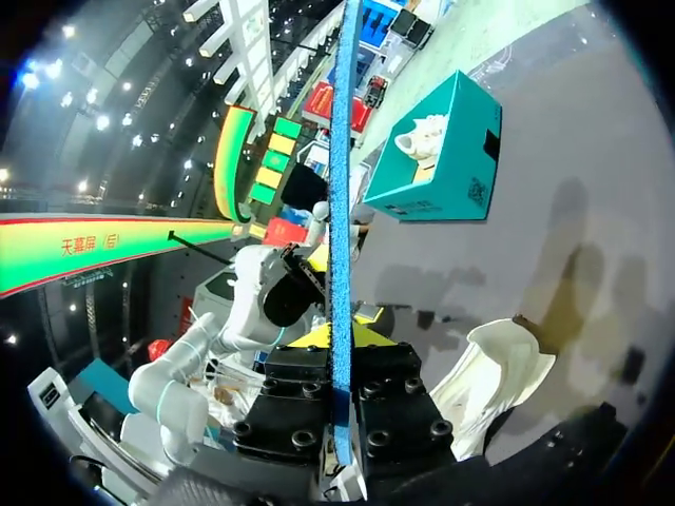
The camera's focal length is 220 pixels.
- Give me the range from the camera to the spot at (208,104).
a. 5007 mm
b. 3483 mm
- a.
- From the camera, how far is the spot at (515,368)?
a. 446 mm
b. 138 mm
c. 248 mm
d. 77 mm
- b.
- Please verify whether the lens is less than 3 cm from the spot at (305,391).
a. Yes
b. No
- b.
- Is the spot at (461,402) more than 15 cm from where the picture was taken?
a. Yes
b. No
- a.
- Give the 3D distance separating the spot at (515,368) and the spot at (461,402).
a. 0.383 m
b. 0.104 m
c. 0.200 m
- b.
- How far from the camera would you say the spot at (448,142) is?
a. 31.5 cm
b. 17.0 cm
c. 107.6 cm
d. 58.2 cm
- a.
